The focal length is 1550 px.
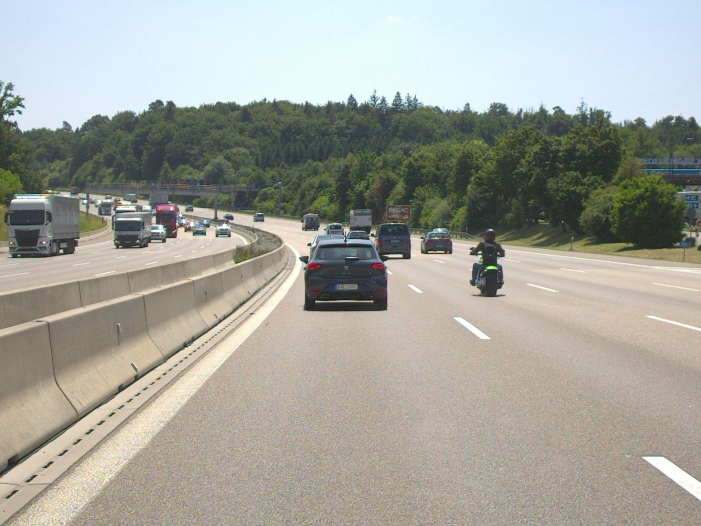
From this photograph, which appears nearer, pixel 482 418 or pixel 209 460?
pixel 209 460

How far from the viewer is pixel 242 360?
60.5 ft

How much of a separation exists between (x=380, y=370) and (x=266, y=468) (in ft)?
24.2

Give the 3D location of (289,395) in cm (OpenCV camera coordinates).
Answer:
(-57, 124, 1456)

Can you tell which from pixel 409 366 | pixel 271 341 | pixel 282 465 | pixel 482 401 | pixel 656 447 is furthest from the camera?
pixel 271 341

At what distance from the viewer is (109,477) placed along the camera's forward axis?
9650 mm

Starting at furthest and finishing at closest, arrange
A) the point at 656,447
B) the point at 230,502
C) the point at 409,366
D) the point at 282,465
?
the point at 409,366
the point at 656,447
the point at 282,465
the point at 230,502

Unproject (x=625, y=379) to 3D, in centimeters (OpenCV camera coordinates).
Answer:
(290, 122, 1639)

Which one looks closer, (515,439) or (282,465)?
(282,465)

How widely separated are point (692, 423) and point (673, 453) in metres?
1.77

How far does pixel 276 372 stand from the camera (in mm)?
16898

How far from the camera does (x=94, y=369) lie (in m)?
13.7

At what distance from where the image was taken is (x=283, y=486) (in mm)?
9367

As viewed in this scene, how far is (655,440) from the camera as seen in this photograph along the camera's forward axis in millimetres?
11441

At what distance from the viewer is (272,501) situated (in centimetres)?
879

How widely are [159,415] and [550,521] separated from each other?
542 centimetres

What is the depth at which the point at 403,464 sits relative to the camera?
10230 mm

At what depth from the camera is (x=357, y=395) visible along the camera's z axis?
1457 cm

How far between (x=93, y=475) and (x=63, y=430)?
5.28 ft

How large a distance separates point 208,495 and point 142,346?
7.56 metres

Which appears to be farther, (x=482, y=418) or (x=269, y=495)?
(x=482, y=418)

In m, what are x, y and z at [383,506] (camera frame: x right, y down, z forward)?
(0.19, 1.36, 8.74)

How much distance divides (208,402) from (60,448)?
3013mm
